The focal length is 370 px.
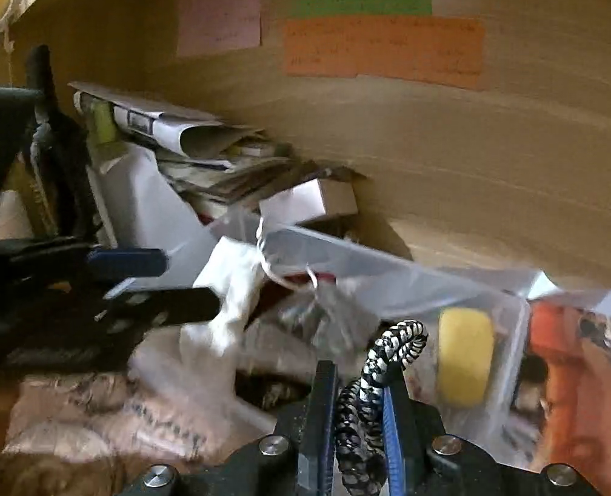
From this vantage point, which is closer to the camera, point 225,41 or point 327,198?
point 327,198

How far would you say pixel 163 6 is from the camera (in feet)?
1.365

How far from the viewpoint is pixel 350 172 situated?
15.02 inches

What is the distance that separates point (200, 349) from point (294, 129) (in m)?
0.270

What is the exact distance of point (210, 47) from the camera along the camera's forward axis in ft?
1.344

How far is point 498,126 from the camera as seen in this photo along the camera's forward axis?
279 mm

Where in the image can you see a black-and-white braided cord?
(372, 397)

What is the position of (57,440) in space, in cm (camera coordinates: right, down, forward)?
(-19.7, 13.8, 21.3)

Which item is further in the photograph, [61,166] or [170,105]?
[170,105]

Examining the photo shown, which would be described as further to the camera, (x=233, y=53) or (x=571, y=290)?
(x=233, y=53)

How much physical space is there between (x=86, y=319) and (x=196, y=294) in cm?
6.1

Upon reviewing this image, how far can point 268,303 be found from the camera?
0.752ft

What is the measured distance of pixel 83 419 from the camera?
0.236 metres

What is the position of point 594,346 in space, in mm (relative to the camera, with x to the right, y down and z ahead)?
(273, 89, 270)

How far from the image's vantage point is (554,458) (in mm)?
179

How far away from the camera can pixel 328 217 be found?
1.142 ft

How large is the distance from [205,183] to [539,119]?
0.966 feet

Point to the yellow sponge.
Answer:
(465,364)

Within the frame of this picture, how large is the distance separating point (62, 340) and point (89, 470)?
0.156 metres
